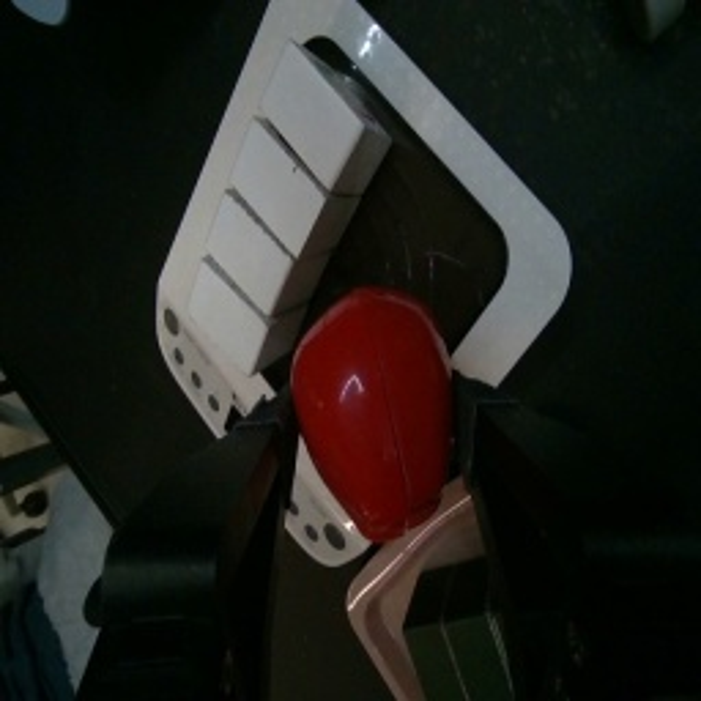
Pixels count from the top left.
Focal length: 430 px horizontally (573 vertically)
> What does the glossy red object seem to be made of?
plastic
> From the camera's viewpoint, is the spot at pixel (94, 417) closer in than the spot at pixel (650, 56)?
no
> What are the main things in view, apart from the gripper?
glossy red object, white tray, white blocks, pink tray, green blocks
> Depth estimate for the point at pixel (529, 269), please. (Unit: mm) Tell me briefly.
170 mm or so.
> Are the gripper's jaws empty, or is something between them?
something is between them
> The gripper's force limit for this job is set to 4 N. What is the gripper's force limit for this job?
4 N
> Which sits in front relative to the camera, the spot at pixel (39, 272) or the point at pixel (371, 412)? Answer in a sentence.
That would be the point at pixel (371, 412).
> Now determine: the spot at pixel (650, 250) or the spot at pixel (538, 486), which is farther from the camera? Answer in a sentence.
The spot at pixel (650, 250), it's more distant.
